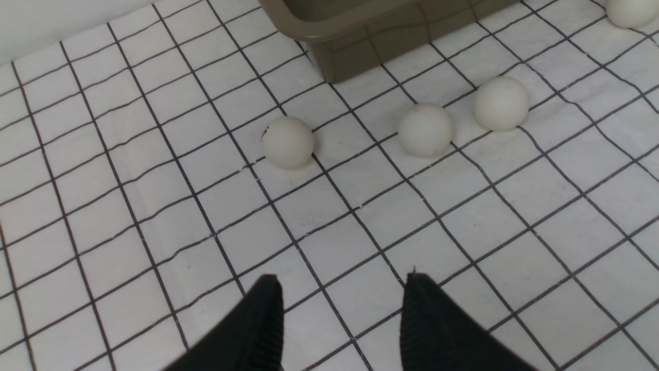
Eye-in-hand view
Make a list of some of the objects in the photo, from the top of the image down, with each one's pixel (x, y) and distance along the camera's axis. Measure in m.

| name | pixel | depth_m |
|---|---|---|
| olive plastic bin | [344, 39] | 0.336 |
| white ball | [502, 103] | 0.340 |
| white ball | [426, 130] | 0.334 |
| white ball | [287, 142] | 0.337 |

